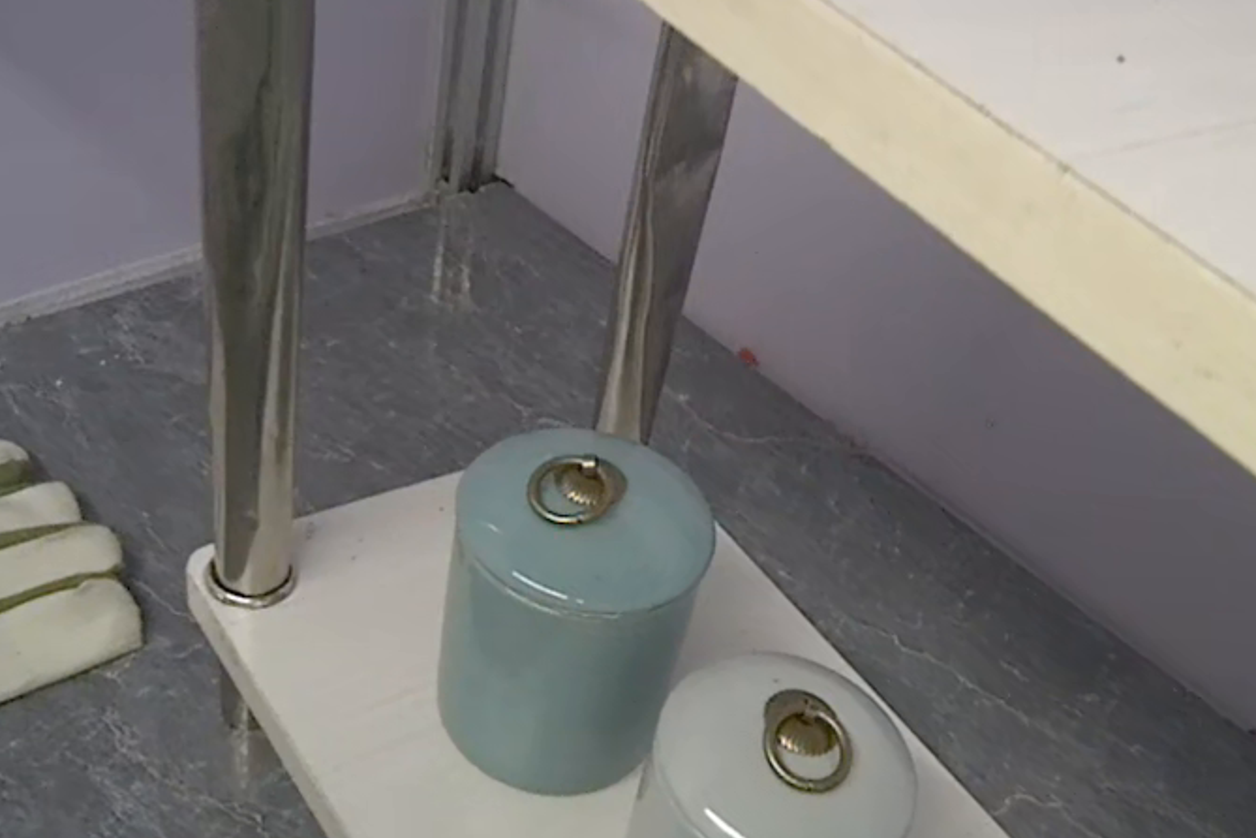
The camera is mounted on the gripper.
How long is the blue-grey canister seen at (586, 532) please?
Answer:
~110 millimetres
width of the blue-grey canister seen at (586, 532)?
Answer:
~72 millimetres
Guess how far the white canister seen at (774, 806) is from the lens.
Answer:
~334 millimetres
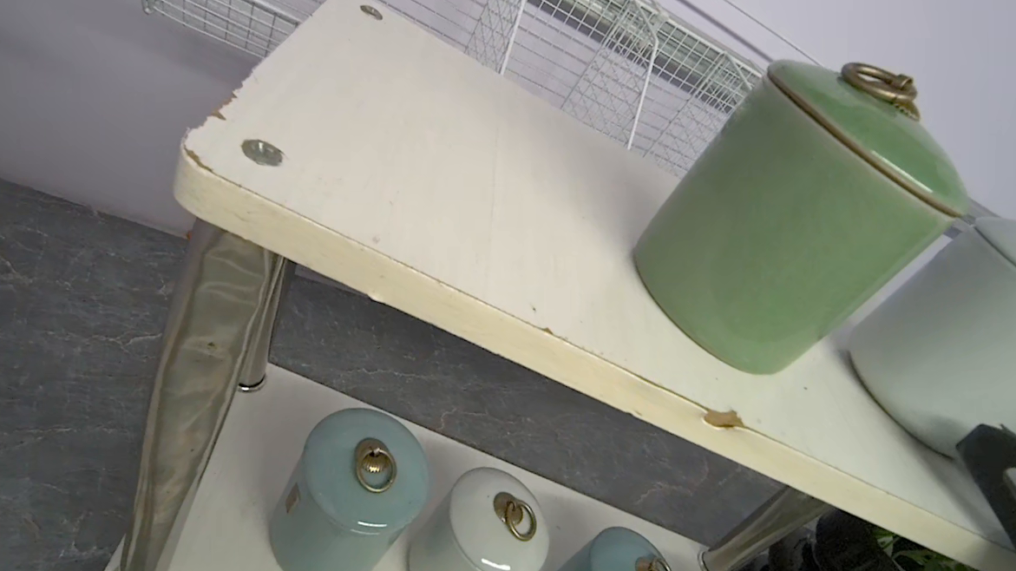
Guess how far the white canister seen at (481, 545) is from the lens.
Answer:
~365 millimetres
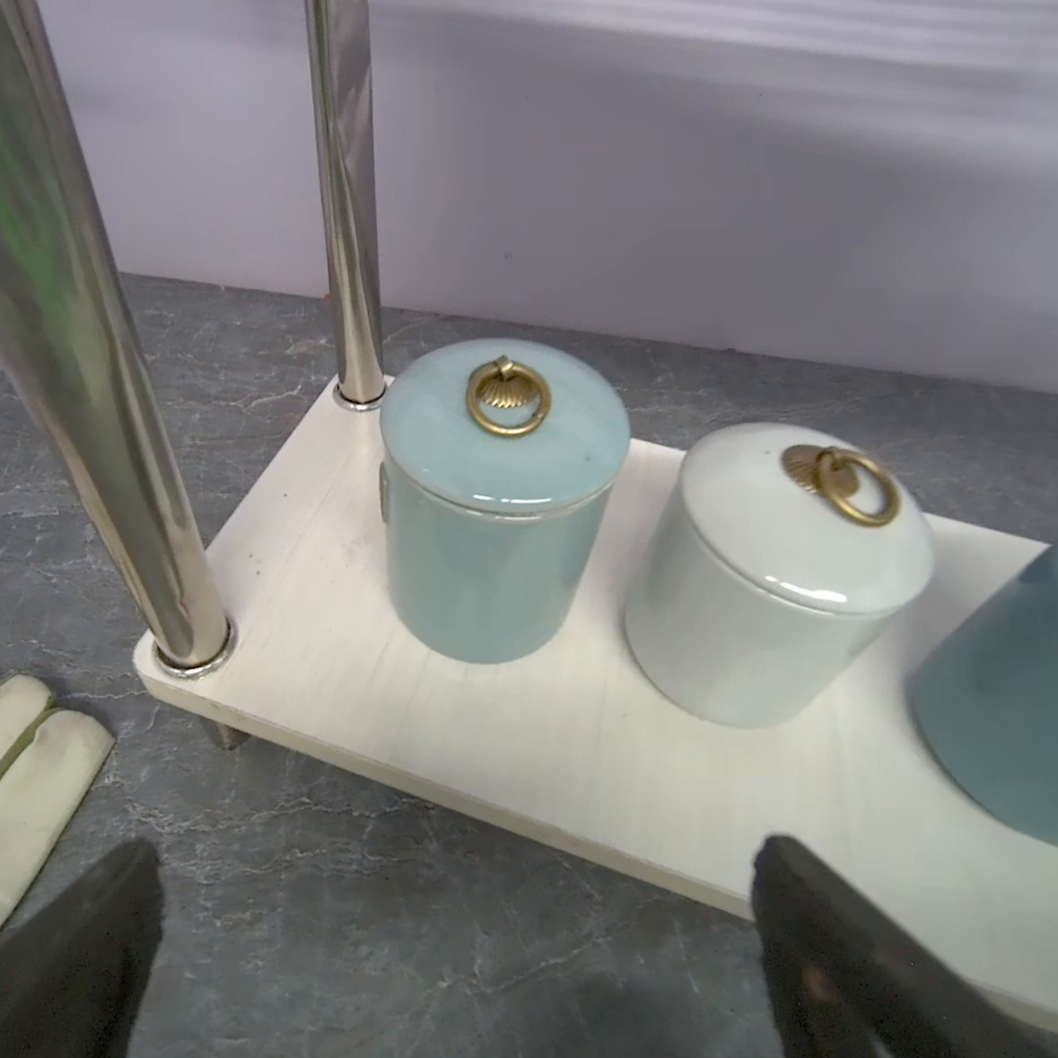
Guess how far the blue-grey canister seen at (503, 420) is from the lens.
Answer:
~181 millimetres
